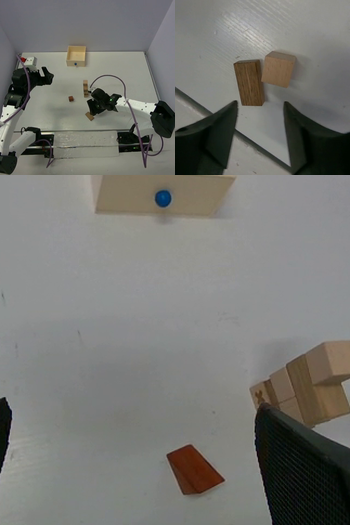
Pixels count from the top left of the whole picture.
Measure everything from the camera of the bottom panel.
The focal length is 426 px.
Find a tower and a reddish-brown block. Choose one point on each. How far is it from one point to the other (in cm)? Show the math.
Tower: at (310, 384), depth ≈ 37.3 cm
Reddish-brown block: at (194, 470), depth ≈ 40.2 cm
Offset in the image plane ≈ 12.9 cm
Depth offset = 40.2 − 37.3 = 2.9 cm
Distance = √(offset in the image plane² + depth offset²) = √(12.9² + 2.9²) = 13.2 cm
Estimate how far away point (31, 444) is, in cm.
39.6
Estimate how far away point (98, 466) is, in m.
0.404
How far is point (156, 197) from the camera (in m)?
0.482
